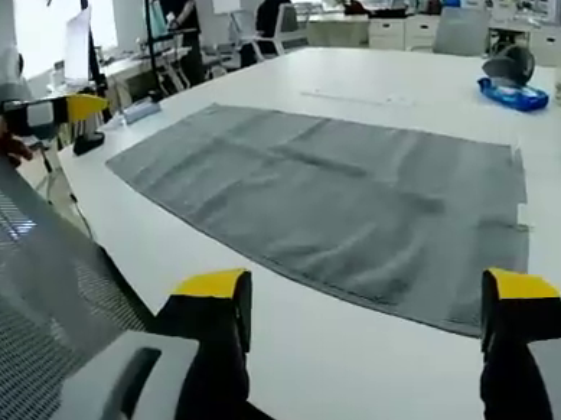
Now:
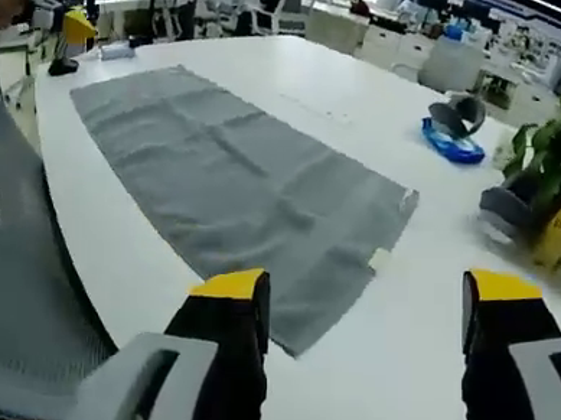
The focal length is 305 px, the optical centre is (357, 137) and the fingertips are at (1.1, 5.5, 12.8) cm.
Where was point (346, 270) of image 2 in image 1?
[502, 236]
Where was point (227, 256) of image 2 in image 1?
[378, 270]
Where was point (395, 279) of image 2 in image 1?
[547, 227]
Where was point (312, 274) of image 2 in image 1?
[474, 253]
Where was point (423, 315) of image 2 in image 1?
out of view
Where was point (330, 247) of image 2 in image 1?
[476, 220]
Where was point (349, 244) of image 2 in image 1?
[489, 211]
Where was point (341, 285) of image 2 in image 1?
[506, 251]
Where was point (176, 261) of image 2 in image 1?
[327, 299]
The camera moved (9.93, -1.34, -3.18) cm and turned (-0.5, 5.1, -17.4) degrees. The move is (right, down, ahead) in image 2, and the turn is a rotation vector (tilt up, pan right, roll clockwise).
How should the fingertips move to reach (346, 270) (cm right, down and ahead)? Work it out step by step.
In image 1: (502, 236)
Lens distortion: too large to triangulate
Depth by eye: about 32.4 cm
Right of the camera: about -1.2 cm
Down from the camera: about 15.2 cm
Offset = (right, down, depth) - fingertips = (-1.2, 15.2, 32.4) - (1.1, 5.5, 12.8) = (-2.3, 9.7, 19.6) cm
Is that point where the fingertips would close? no
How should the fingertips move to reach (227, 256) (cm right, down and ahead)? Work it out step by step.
In image 1: (378, 270)
Lens distortion: too large to triangulate
Depth by eye: about 28.9 cm
Right of the camera: about -14.0 cm
Down from the camera: about 12.8 cm
Offset = (right, down, depth) - fingertips = (-14.0, 12.8, 28.9) - (1.1, 5.5, 12.8) = (-15.1, 7.3, 16.1) cm
Is that point where the fingertips would close? no
